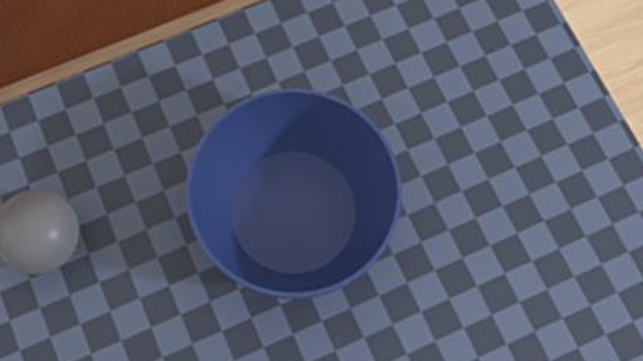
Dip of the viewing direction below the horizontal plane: 74 deg
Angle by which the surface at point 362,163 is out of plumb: 29 deg
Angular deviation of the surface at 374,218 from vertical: 29 deg
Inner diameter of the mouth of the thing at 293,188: 13.5 centimeters
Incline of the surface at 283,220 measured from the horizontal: 0 deg
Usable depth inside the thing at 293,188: 5.8 centimeters
